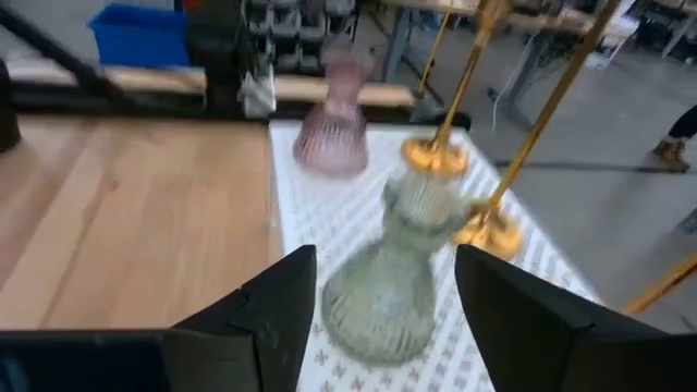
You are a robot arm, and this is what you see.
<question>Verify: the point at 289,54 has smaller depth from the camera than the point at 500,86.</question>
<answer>Yes.</answer>
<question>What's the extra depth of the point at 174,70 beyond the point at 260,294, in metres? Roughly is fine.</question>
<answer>0.6 m.</answer>
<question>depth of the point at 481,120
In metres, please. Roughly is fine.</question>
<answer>2.7 m.</answer>
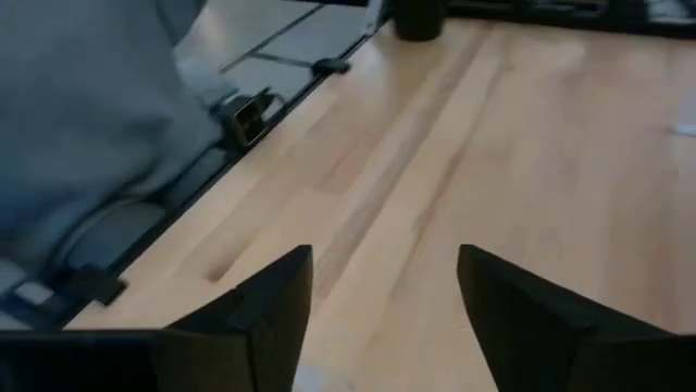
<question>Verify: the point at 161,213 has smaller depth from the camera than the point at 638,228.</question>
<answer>No.</answer>
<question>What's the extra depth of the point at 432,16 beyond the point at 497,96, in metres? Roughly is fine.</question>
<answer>0.1 m.</answer>
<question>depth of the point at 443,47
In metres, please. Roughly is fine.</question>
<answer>0.6 m.</answer>
